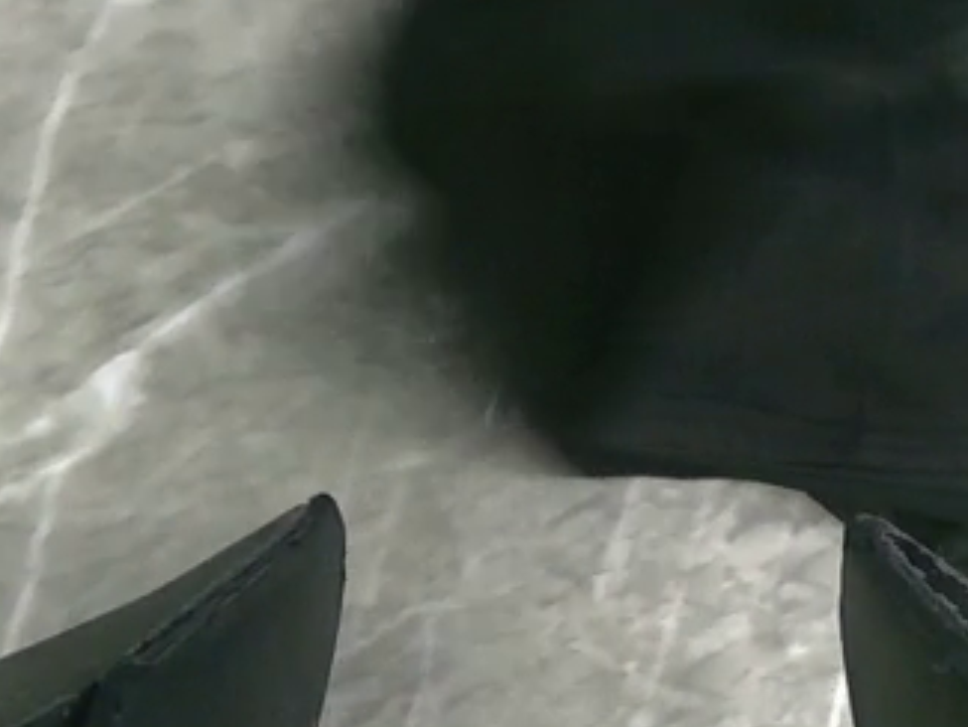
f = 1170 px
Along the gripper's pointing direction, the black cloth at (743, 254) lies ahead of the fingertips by 17 cm.
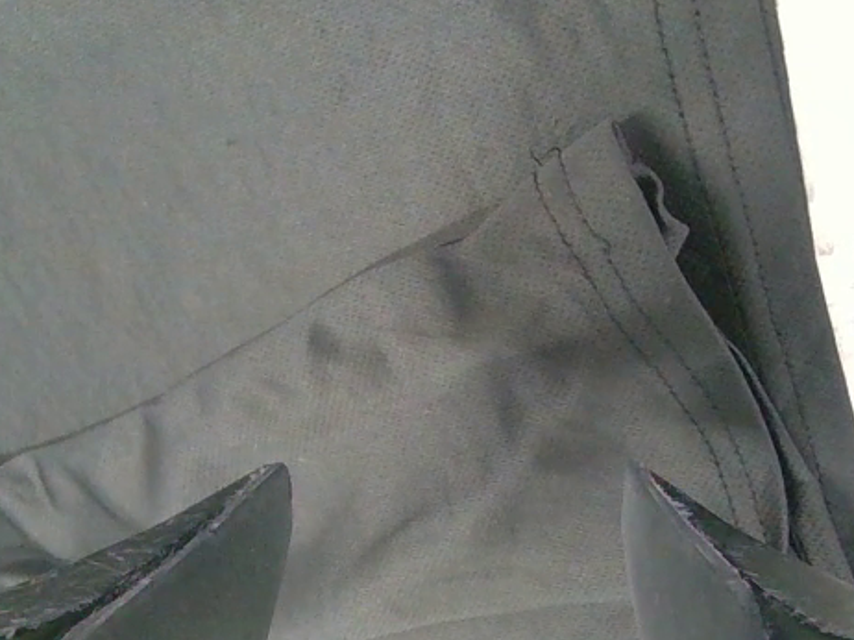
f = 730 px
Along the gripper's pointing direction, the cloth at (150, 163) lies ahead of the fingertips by 9 cm.
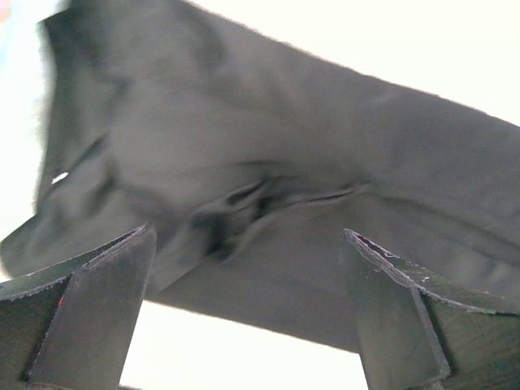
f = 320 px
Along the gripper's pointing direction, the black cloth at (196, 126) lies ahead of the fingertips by 9 cm.
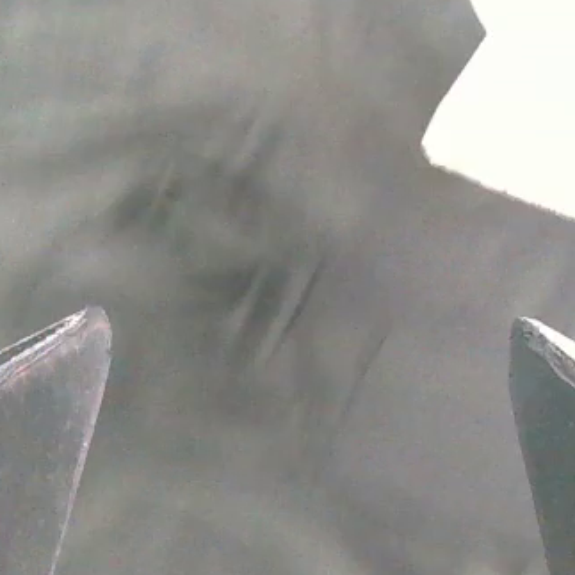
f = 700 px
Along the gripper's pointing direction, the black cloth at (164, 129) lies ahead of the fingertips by 12 cm.
